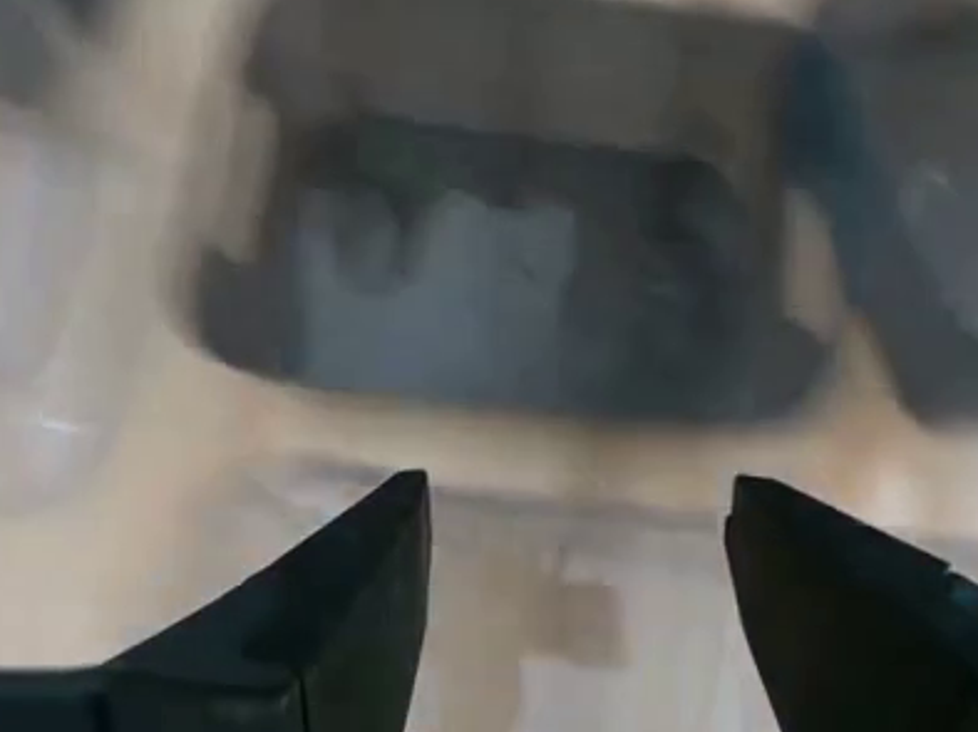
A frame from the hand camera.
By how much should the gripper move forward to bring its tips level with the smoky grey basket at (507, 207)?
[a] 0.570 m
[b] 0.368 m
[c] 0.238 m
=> [c]
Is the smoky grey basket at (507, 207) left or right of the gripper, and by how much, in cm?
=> 1.3 cm to the left
